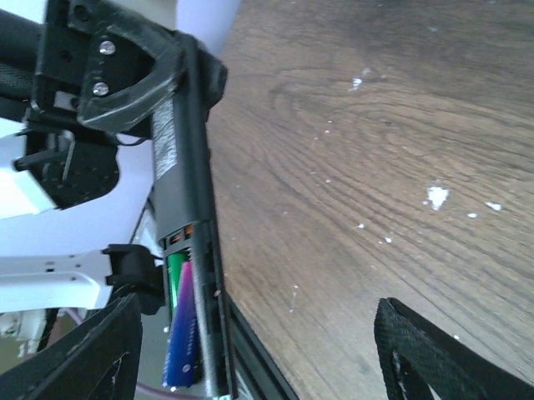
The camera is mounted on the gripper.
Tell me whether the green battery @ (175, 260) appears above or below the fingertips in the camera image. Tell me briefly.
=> In the camera image, the green battery @ (175, 260) is above the fingertips.
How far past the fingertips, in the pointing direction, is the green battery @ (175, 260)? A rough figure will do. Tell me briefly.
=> 4 centimetres more.
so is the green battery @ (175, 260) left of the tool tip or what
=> Yes
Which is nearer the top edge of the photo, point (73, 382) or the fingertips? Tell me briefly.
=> The fingertips are closer to the top edge than point (73, 382).
